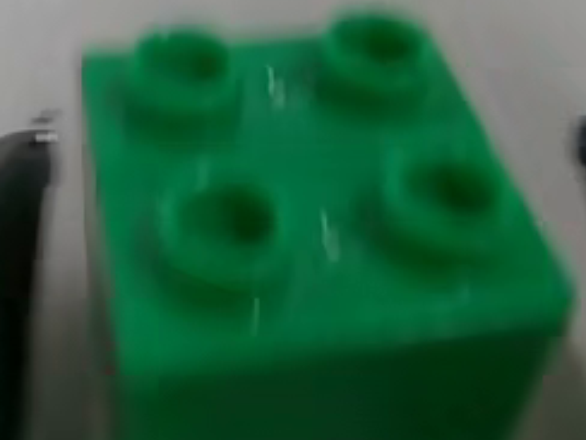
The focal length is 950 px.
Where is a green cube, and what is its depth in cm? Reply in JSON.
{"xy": [308, 272], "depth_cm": 7.0}
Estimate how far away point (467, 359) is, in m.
0.071
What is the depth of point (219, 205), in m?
0.071
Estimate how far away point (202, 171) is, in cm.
7.2
